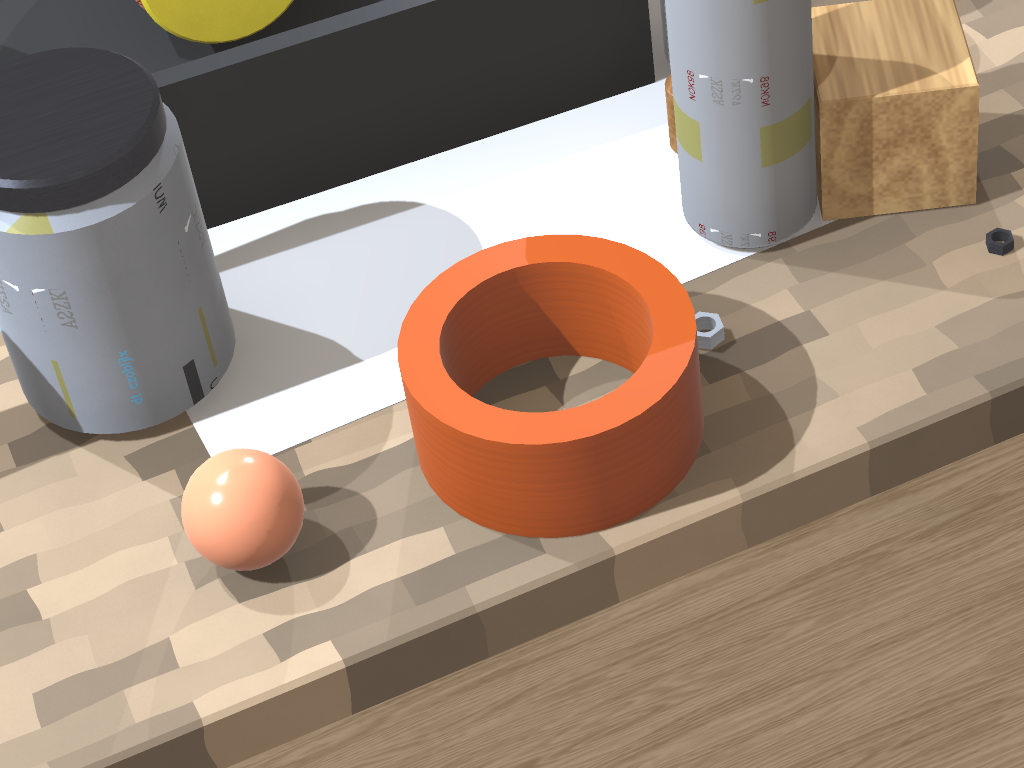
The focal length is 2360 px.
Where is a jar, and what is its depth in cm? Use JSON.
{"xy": [103, 247], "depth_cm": 81.8}
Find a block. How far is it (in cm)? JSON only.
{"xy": [893, 108], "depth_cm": 88.8}
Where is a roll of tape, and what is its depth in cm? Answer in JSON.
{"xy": [567, 449], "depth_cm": 79.5}
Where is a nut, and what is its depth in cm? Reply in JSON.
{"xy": [712, 325], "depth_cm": 88.9}
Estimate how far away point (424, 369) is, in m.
0.82
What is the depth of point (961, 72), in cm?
88.7
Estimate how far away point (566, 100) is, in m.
0.99
